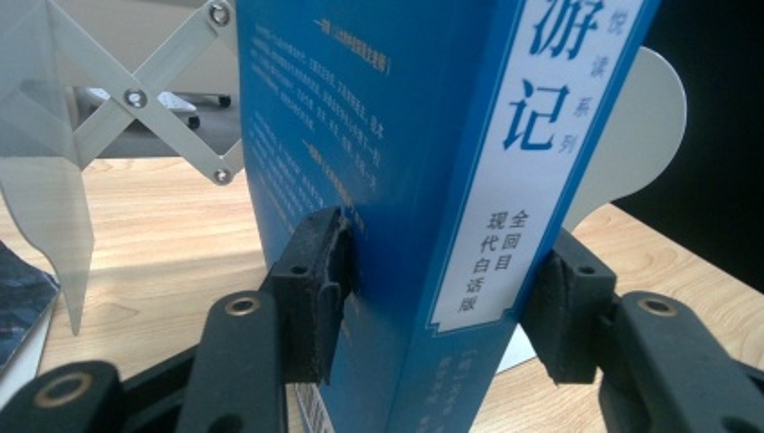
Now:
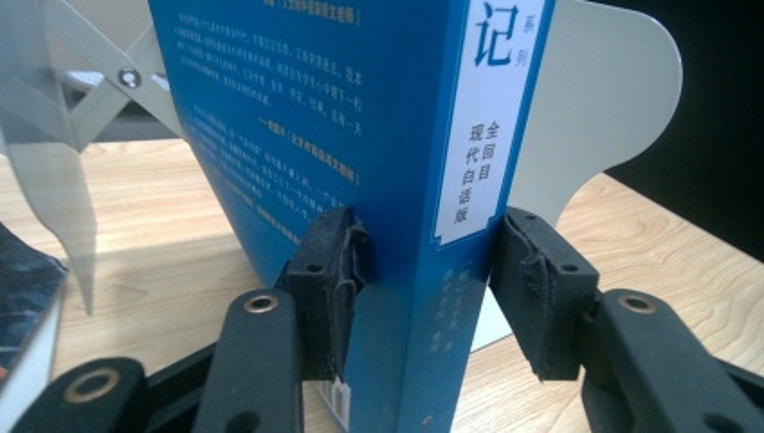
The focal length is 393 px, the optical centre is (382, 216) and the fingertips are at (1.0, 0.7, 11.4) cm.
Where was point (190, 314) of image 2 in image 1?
[181, 336]
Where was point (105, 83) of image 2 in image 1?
[111, 102]
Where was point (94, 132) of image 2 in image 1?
[99, 148]
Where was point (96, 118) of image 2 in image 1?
[101, 134]
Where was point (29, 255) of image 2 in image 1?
[23, 270]
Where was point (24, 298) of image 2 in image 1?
[13, 314]
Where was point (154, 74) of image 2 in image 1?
[163, 94]
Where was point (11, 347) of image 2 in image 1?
out of view
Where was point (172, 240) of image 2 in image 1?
[169, 259]
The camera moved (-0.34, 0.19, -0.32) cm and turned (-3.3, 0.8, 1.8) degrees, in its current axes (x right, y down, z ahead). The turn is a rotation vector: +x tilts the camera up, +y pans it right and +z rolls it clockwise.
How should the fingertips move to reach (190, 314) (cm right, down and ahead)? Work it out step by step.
In image 1: (181, 336)
Lens distortion: small
With the camera's turn undone = (181, 336) rotated by (3.3, -0.8, -1.8) degrees = (181, 319)
Disparity in x = 181 - 190 = -9 px, too small to triangulate
Depth by eye ~ 20.6 cm
Right of the camera = (x - centre x) * depth / focal length = (190 - 382) * 20.6 / 393 = -10.1 cm
Down from the camera = (y - centre y) * depth / focal length = (314 - 216) * 20.6 / 393 = 5.1 cm
From the fingertips = (right, down, depth) - fingertips = (-10.1, 5.1, 20.6) - (1.0, 0.7, 11.4) = (-11.1, 4.4, 9.2) cm
Between the fingers? no
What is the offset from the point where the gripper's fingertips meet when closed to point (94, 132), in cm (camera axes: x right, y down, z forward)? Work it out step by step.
In image 1: (99, 148)
Lens distortion: small
With the camera's turn undone = (99, 148) rotated by (3.3, -0.8, -1.8) degrees = (85, 133)
Disparity in x = 85 - 94 = -9 px, too small to triangulate
Depth by eye ~ 19.5 cm
Right of the camera ~ -14.5 cm
Down from the camera ~ -4.2 cm
From the fingertips = (right, down, depth) - fingertips = (-14.5, -4.2, 19.5) - (1.0, 0.7, 11.4) = (-15.5, -4.9, 8.1) cm
Between the fingers? no
